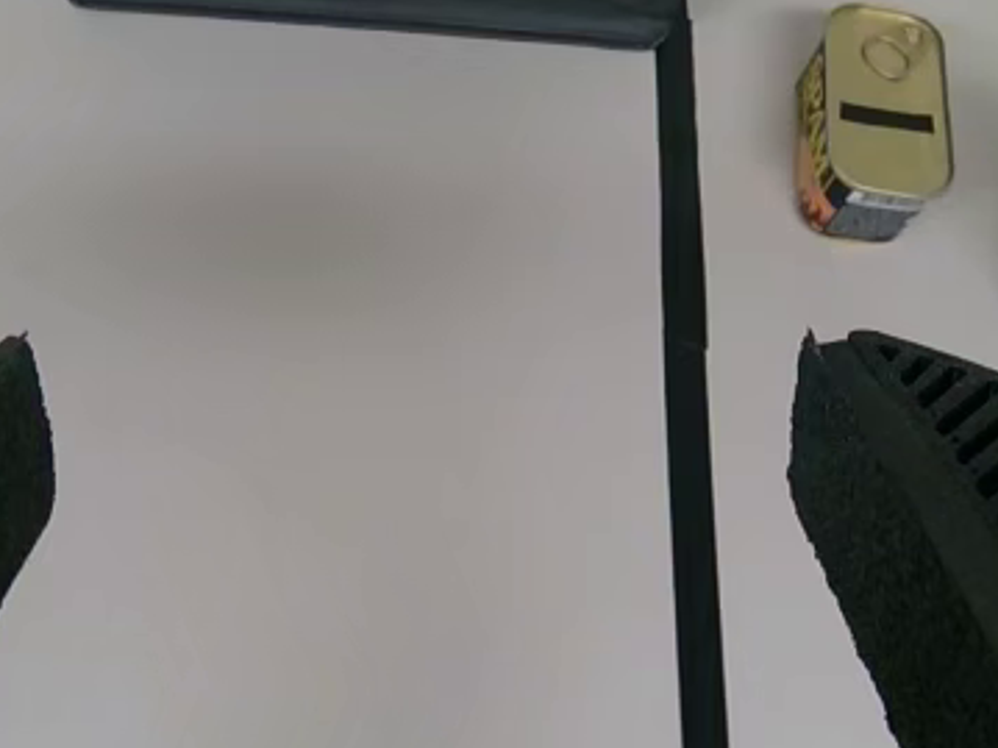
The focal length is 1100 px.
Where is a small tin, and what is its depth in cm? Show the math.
Pixel: (877, 151)
Edge pixels: (874, 6), (874, 240)
Size in the image = 240 - 6 = 234 px
Real size ~ 11.0 cm
Depth = focal length * real size / size in the image = 1100 * 11.0 / 234 = 51.7 cm
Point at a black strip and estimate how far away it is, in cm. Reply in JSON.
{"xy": [679, 173], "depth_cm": 51.4}
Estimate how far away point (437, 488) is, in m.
0.441
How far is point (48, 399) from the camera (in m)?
0.445
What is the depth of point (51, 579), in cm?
41.5
